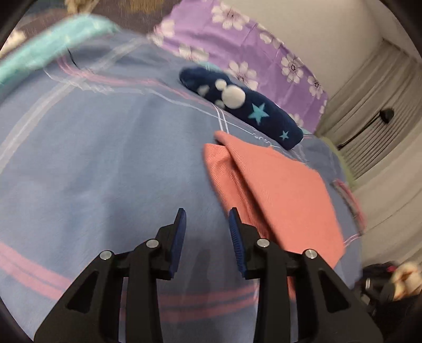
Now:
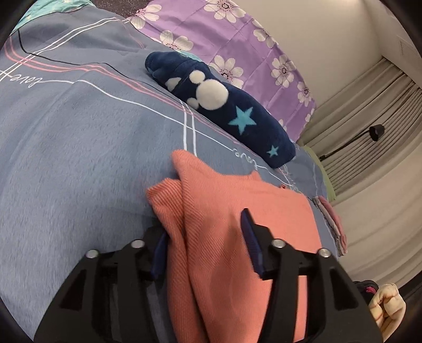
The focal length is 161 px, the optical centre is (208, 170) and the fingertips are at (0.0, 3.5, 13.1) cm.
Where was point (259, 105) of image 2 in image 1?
[270, 101]
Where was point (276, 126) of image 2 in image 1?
[284, 116]
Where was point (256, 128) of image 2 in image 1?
[269, 119]
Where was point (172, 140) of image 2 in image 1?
[214, 127]
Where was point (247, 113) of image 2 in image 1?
[260, 108]
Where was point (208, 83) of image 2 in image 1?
[229, 89]
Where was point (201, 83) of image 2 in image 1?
[224, 89]
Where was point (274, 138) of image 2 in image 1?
[284, 125]
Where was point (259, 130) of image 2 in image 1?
[272, 120]
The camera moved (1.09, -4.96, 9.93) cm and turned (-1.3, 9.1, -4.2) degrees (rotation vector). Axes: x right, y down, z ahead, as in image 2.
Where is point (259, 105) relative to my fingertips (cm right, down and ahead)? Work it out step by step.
Match in image 1: (270, 101)
Lens distortion: too large to triangulate
Depth ≈ 30.0 cm
Right of the camera ≈ 10.6 cm
Down from the camera ≈ -13.3 cm
From the fingertips = (right, down, depth) − fingertips = (10.6, -13.3, 30.0) − (0.0, 3.5, 13.1) = (10.6, -16.8, 16.9) cm
Between the fingers? no
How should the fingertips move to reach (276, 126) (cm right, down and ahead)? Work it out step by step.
Match in image 1: (284, 116)
Lens distortion: too large to triangulate
Depth ≈ 30.6 cm
Right of the camera ≈ 14.2 cm
Down from the camera ≈ -9.2 cm
From the fingertips = (right, down, depth) − fingertips = (14.2, -9.2, 30.6) − (0.0, 3.5, 13.1) = (14.2, -12.7, 17.5) cm
Between the fingers? no
